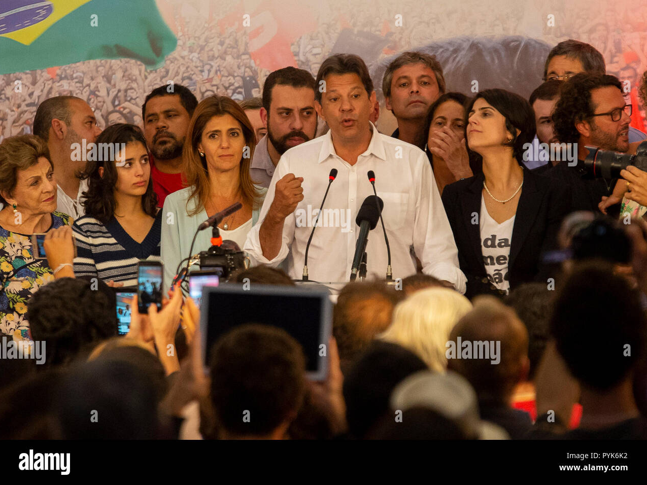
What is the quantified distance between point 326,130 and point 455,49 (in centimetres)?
96

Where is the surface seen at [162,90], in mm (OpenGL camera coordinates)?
(-956, 906, -9453)

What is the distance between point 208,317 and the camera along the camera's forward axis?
477cm

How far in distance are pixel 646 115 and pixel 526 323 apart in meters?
3.78

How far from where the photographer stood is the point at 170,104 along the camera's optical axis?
30.7 ft

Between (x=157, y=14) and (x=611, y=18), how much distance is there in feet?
9.47

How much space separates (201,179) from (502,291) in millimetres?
1816

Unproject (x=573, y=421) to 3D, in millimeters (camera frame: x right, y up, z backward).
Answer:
(643, -462, -4098)

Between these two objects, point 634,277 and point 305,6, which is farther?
point 305,6

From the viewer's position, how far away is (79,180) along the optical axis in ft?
32.0

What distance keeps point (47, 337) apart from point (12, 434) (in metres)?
1.16

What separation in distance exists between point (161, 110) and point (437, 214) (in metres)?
2.26

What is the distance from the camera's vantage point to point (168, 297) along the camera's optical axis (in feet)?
24.6

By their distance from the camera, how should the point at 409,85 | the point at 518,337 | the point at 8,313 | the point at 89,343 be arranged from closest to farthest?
the point at 518,337, the point at 89,343, the point at 8,313, the point at 409,85

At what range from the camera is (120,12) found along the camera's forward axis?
10.3 m

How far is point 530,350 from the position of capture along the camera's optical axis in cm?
496

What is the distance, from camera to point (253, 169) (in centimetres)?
944

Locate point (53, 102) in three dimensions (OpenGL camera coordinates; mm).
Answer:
(-1675, 871, -9875)

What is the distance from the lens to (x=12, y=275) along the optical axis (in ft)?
25.2

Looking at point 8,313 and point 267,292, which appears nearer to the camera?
point 267,292

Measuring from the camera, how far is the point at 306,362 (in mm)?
4516

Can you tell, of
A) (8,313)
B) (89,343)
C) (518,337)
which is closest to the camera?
(518,337)

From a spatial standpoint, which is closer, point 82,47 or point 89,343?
point 89,343
